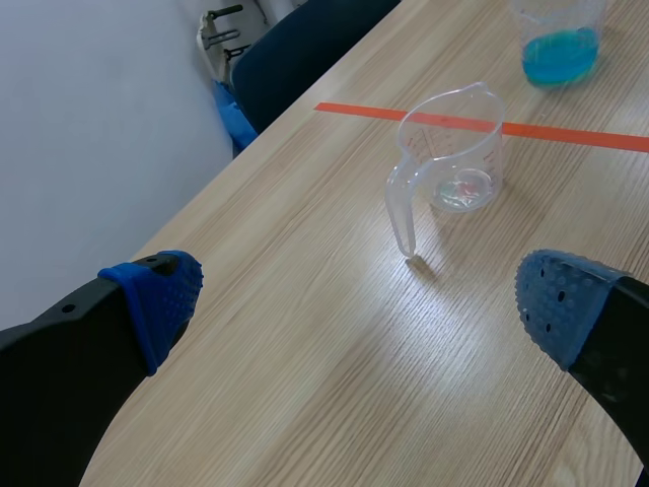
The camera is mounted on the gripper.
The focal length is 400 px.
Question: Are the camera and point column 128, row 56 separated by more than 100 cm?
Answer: yes

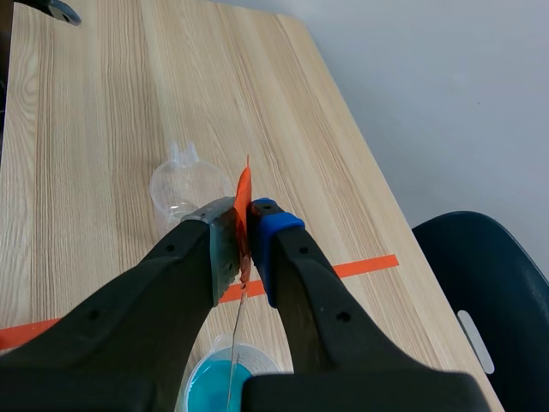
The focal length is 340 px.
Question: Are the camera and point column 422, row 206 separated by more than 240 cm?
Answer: no

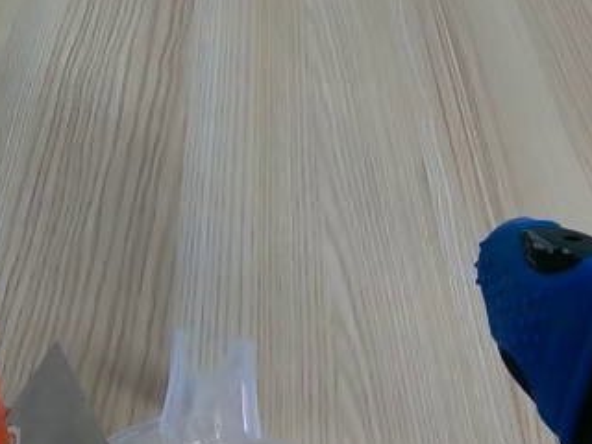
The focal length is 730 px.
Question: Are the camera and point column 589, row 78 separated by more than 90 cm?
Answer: no

